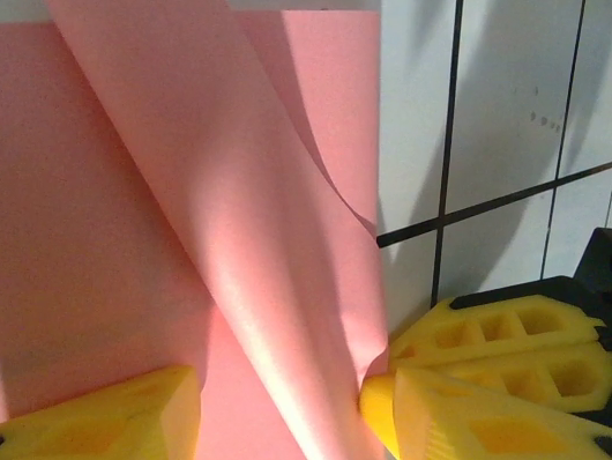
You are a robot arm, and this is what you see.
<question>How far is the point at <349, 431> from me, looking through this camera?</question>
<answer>~125 mm.</answer>
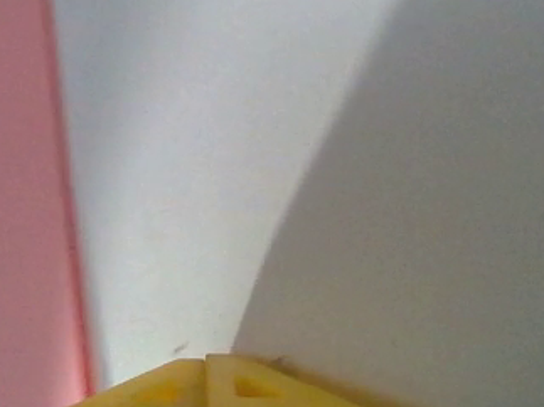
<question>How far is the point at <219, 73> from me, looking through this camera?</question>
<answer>~90 mm.</answer>
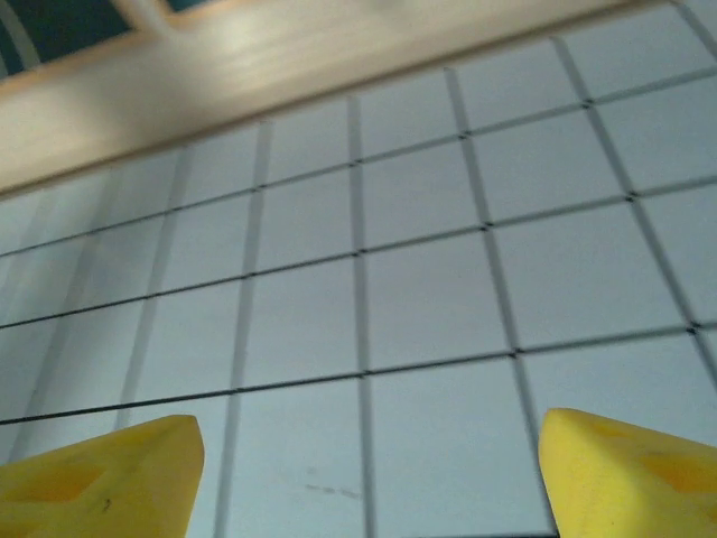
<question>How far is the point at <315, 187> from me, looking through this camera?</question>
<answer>~408 mm.</answer>
